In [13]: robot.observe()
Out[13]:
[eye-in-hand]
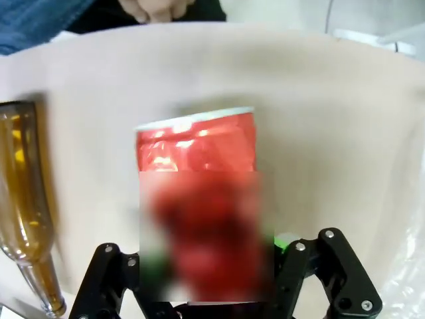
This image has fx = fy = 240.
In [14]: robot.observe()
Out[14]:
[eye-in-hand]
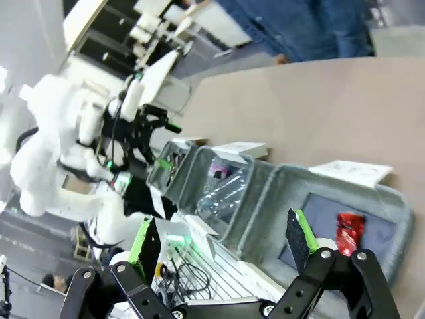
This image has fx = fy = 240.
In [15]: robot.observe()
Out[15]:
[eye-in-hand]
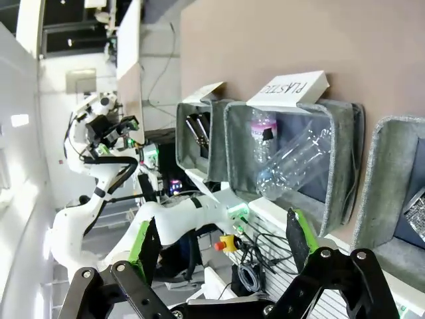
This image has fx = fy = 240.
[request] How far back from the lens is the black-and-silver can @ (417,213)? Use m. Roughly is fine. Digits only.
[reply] 0.26
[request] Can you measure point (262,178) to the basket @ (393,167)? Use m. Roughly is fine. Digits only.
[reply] 0.29
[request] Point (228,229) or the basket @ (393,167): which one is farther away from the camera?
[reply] point (228,229)
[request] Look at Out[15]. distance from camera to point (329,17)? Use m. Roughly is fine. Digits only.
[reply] 0.34
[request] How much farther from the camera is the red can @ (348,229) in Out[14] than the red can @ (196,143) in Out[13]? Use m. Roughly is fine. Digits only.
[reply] 0.28
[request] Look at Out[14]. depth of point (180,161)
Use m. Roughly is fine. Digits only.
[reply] 0.98
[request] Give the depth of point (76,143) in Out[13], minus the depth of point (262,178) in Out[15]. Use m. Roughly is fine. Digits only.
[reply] -0.38
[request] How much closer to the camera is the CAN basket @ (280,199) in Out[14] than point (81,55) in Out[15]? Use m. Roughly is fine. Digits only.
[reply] 3.81
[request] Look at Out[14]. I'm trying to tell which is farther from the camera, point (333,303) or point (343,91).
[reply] point (343,91)
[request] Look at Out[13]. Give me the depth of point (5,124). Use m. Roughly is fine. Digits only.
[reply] 0.11
